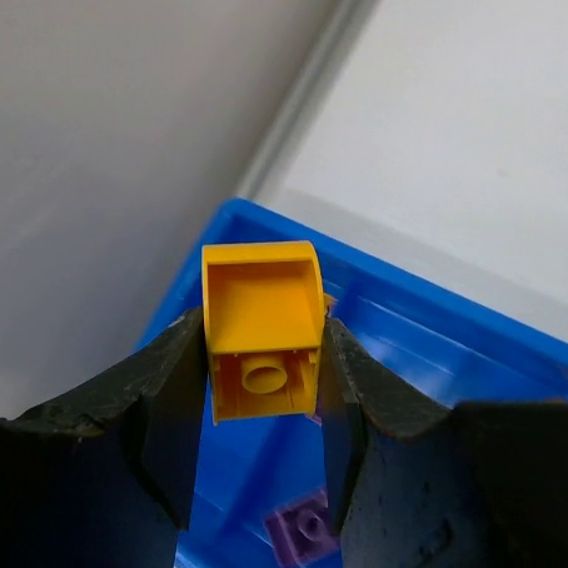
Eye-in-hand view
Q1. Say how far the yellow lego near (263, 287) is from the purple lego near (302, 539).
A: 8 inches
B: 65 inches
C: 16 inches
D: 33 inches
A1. A

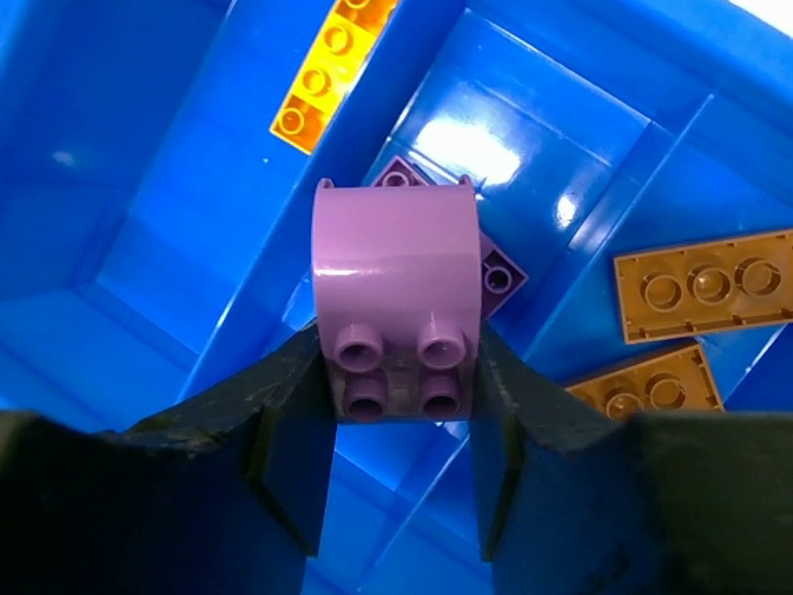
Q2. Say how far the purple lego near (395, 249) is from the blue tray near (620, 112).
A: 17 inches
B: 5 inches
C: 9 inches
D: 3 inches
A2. B

